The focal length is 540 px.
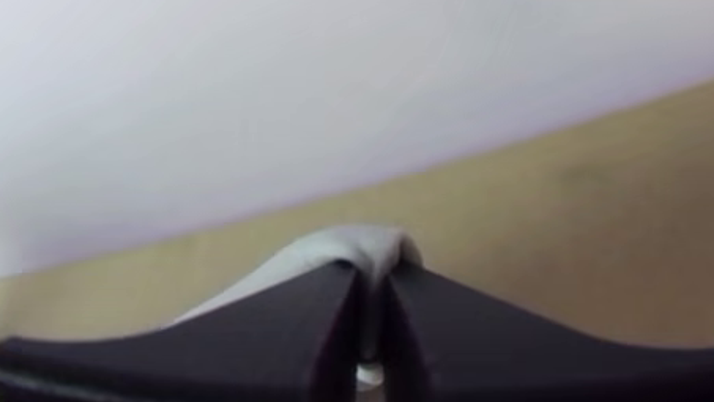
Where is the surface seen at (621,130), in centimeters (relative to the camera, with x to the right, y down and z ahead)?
(16.1, -4.0, 29.9)

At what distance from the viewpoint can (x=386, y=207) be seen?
0.35m

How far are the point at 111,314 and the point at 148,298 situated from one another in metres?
0.04

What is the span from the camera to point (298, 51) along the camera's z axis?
0.33 meters

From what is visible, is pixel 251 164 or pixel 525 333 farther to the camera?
pixel 251 164

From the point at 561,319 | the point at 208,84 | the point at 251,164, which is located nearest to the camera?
the point at 561,319

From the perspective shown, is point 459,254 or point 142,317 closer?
point 459,254

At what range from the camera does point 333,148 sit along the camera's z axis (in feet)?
1.24

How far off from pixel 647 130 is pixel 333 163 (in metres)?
0.21

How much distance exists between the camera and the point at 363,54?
0.32 metres

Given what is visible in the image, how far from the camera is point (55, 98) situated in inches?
14.20

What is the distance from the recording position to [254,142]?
37.9cm

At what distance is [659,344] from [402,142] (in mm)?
218

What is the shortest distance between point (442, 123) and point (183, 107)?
7.02 inches

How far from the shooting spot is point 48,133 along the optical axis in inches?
15.18

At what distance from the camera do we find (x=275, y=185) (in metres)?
0.41

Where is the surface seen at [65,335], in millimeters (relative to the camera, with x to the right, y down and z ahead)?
(-250, 123, 410)

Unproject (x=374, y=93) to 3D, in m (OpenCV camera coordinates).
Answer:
(0.011, -0.069, 0.345)

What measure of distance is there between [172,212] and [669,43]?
39.7 cm

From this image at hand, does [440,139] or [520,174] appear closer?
[520,174]

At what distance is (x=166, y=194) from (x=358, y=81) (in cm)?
19.2

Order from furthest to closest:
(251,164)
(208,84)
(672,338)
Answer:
(251,164) > (208,84) > (672,338)

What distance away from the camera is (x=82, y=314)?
1.374ft
